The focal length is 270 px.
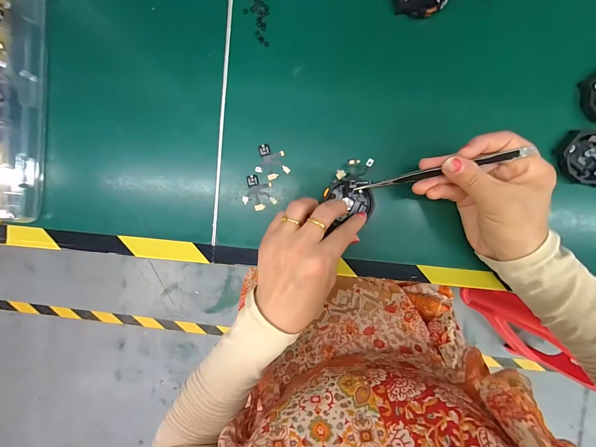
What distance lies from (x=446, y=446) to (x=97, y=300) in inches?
54.09

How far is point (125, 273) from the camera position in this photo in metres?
1.109

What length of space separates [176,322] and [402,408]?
3.608 ft

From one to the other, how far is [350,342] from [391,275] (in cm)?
12.4

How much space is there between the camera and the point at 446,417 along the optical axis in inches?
7.32

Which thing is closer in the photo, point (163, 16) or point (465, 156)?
point (465, 156)

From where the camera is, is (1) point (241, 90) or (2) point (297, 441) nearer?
(2) point (297, 441)

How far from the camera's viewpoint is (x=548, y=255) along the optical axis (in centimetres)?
21.1

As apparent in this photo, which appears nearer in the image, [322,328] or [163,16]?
[322,328]

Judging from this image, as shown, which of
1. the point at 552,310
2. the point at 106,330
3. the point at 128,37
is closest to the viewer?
the point at 552,310

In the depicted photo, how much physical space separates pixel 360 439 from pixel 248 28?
1.209ft

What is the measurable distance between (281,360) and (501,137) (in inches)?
13.87

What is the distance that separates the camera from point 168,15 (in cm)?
44.9

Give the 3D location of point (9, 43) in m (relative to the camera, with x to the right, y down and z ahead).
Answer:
(-0.279, -0.174, 0.262)

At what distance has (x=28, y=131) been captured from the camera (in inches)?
10.33

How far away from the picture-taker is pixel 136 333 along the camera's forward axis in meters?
1.090

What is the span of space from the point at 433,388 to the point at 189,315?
3.400 ft

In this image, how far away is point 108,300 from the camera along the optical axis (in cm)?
113.6

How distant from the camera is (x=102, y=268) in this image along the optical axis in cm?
112.0

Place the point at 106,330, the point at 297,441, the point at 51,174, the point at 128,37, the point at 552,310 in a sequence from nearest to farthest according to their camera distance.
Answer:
the point at 297,441 < the point at 552,310 < the point at 51,174 < the point at 128,37 < the point at 106,330

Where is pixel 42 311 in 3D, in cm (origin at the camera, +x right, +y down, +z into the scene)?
(-116.9, 40.0, 123.3)

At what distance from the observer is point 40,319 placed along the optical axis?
1.242 m

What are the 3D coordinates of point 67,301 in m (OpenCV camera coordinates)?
(-1.000, 0.340, 1.173)
